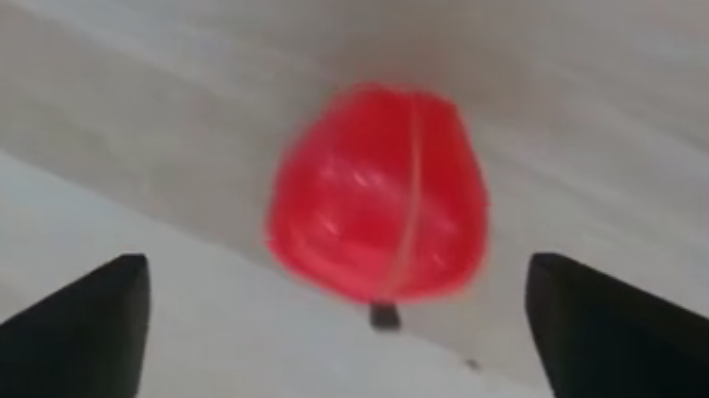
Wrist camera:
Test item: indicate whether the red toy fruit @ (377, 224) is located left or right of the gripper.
Right
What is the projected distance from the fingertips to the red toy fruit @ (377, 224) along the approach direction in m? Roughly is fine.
Approximately 0.06m
